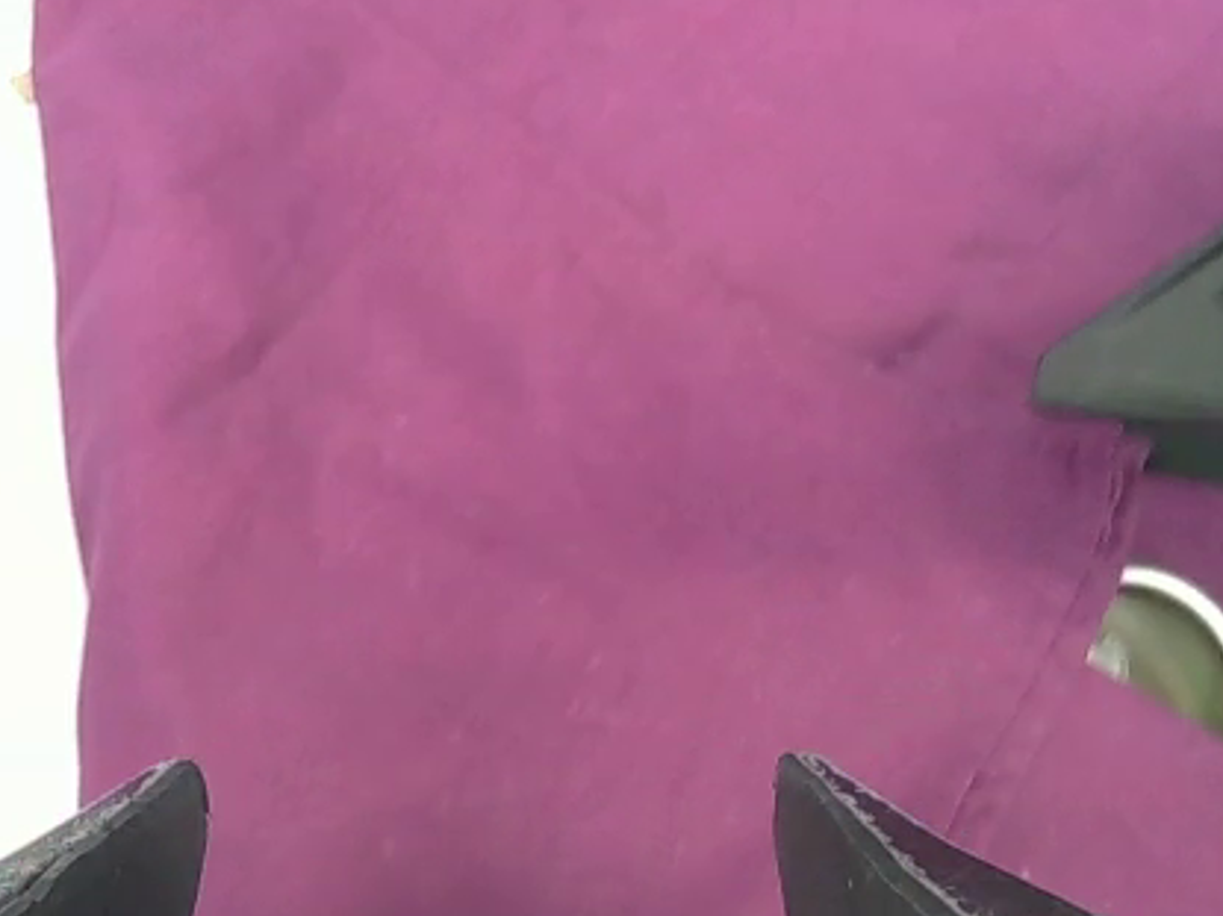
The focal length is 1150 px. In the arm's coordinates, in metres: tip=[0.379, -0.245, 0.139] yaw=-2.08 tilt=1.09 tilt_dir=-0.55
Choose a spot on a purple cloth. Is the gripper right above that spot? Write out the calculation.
Purple cloth: pixel (579, 254)
Going straight down, the gripper lands at: (468, 809)
Error right in the image ≈ 0.027 m
Error up in the image ≈ 0.144 m
Image right, in the arm's axes = (cos(yaw), sin(yaw)) = (cos(-2.08), sin(-2.08)) = (-0.487, -0.873)
Image up, in the arm's axes = (-sin(yaw), cos(yaw)) = (0.873, -0.487)
Move = error right × image right + error up × image up = 0.027 × (-0.487, -0.873) + 0.144 × (0.873, -0.487) = (0.113, -0.094) m
Target = tip + move = (0.379, -0.245) + (0.113, -0.094) = (0.492, -0.339) m
Distance to move = √(0.113² + (-0.094)²) = 0.147 m
Lined up (within 0.02 m)? 0.147 ≥ 0.02, so no
